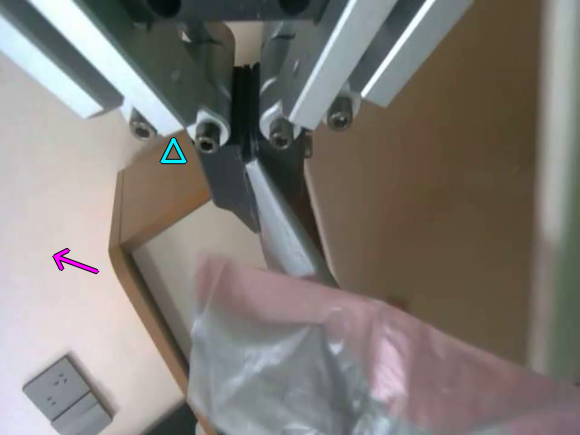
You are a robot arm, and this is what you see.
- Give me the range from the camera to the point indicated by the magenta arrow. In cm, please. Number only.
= 58.8
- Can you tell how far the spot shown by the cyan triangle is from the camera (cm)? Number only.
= 55.9
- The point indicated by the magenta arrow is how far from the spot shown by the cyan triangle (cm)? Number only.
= 29.8
